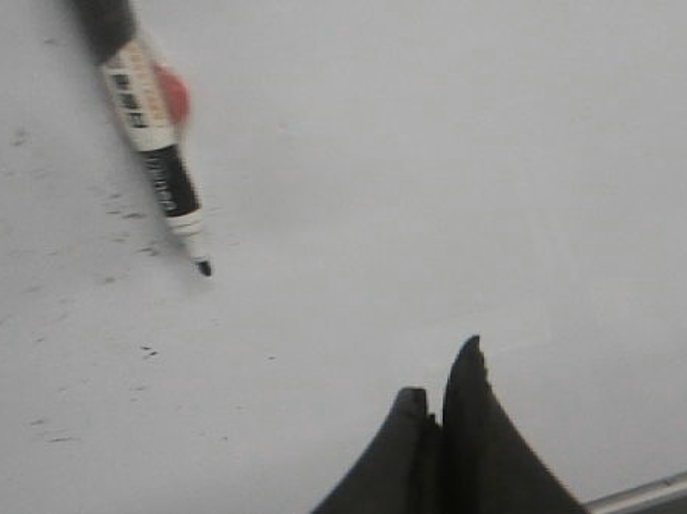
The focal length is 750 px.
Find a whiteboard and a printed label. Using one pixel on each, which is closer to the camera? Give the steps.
Whiteboard: pixel (638, 163), depth ≈ 36.7 cm
Printed label: pixel (130, 77), depth ≈ 27.2 cm
Comparison: 27.2 < 36.7
Closer to the camera: printed label
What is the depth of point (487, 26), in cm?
32.1
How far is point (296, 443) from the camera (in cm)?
38.5
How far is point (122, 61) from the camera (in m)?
0.270
